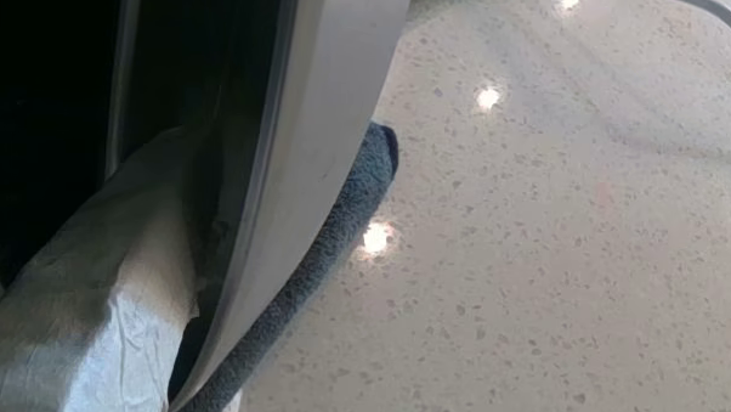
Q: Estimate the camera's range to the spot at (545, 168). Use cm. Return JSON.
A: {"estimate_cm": 37.1}
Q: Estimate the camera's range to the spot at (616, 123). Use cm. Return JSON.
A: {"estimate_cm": 40.9}
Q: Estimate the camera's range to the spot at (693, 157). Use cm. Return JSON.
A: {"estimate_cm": 41.3}
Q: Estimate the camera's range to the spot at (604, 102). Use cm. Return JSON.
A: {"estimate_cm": 41.7}
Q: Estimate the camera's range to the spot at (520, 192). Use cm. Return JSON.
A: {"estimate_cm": 35.6}
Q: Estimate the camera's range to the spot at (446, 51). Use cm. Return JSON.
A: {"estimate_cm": 39.9}
